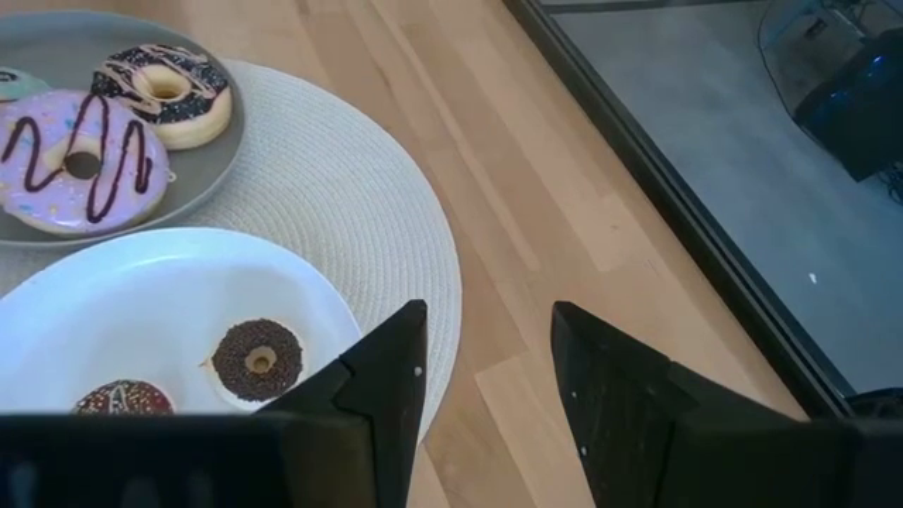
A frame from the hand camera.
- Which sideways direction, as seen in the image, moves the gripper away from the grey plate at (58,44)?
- Right.
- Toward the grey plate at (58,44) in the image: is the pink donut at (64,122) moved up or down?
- Up.
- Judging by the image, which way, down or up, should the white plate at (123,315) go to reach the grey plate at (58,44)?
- Up.
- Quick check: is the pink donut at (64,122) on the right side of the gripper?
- No.
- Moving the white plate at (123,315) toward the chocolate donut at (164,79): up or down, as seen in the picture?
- Up.
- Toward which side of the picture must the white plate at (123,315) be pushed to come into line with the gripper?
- Right.
